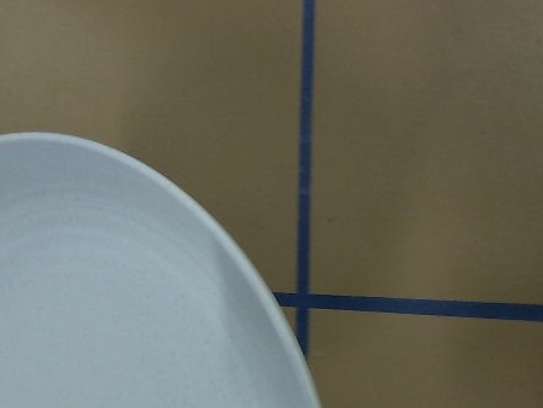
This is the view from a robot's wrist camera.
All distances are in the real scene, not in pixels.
How long would a straight line from pixel 190,75 to pixel 10,56 be? That's roughly 22.8 centimeters.
Does pixel 490,228 appear deeper in the image than pixel 216,298? (Y/N) Y
Let me check the distance from pixel 490,228 to pixel 484,272. I'd say 2.7 centimeters.
State how much farther from the camera pixel 10,56 is than pixel 190,75. Around 11.0 centimeters deeper.
